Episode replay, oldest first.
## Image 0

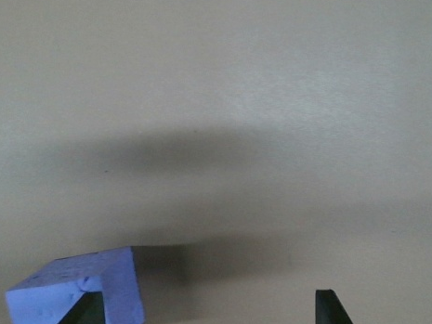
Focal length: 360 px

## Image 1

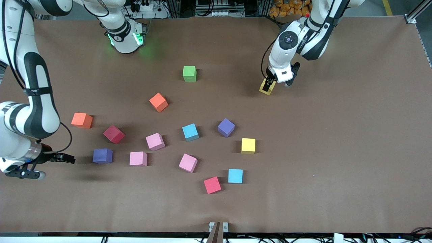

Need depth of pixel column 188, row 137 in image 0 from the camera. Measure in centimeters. 27.1 cm.
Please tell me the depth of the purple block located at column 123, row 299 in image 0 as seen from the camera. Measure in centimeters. 25.1 cm.
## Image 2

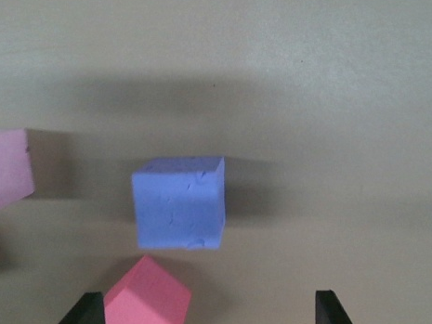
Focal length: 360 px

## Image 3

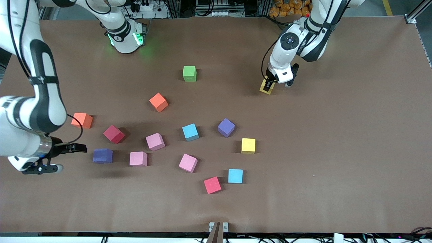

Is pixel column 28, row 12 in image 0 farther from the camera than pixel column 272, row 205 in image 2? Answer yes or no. No.
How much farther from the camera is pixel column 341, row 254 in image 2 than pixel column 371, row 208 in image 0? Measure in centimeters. 5.7 cm.
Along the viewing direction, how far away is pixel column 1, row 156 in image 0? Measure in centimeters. 28.2 cm.
